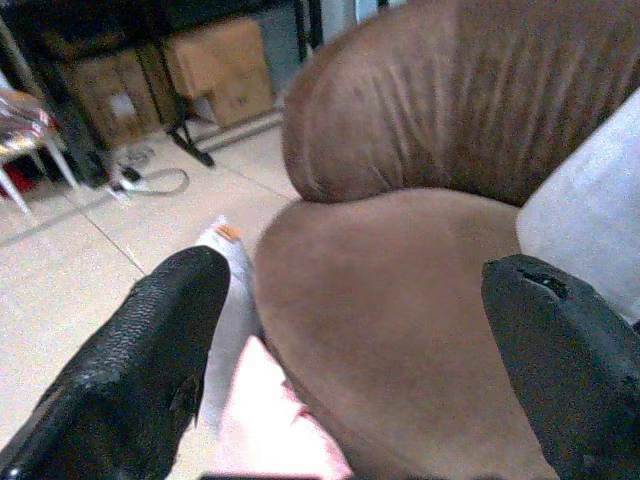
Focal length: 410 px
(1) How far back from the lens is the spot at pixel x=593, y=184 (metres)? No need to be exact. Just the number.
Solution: 0.48
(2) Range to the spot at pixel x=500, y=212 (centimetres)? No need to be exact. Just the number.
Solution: 75
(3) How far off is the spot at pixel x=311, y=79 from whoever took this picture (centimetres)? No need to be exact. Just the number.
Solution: 73
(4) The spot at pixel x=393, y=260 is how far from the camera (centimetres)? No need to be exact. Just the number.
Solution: 64
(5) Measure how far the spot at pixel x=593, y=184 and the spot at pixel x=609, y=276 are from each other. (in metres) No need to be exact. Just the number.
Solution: 0.11
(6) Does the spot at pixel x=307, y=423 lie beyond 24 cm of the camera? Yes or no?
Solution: yes
